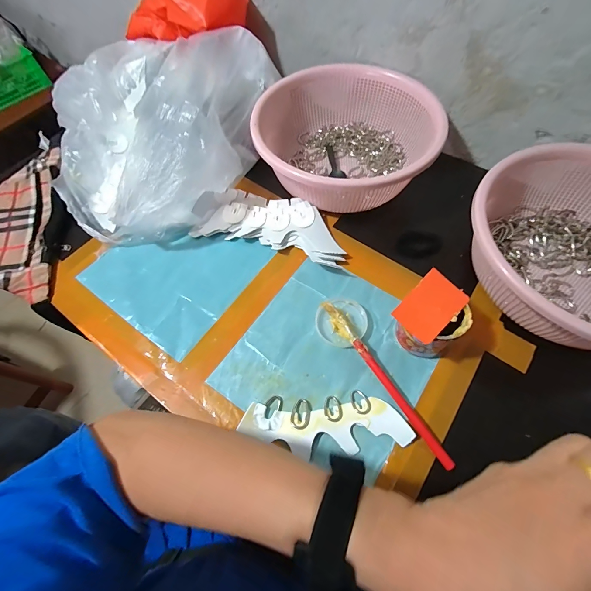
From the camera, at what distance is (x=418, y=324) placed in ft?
1.077

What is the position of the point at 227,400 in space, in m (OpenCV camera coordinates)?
(-0.081, 0.125, 0.371)

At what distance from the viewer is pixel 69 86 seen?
0.511 metres

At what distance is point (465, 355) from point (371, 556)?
28.0 cm

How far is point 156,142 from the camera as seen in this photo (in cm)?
40.0

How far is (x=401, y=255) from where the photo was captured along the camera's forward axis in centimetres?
46.6

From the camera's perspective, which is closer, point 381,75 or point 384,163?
point 381,75

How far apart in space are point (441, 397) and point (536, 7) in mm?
480

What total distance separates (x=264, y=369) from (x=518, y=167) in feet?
1.370

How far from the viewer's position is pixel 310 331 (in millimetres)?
408

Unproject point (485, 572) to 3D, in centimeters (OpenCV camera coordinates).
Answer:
(9.1, 13.3, 14.9)

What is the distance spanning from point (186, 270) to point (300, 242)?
174mm

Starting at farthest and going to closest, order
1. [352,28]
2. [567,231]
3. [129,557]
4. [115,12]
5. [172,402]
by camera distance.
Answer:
[115,12], [352,28], [567,231], [172,402], [129,557]

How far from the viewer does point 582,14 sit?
354 millimetres

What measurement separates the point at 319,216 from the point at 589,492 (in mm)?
406

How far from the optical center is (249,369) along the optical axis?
38.8 centimetres

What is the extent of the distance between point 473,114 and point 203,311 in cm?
52.0

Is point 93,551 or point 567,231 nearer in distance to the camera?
point 93,551

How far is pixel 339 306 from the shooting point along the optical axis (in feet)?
1.384

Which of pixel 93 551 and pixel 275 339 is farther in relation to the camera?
pixel 275 339

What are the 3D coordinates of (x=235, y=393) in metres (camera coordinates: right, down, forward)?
(-0.073, 0.118, 0.374)

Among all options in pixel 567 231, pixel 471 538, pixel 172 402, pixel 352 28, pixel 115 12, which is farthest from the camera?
pixel 115 12

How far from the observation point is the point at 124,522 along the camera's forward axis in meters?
0.190
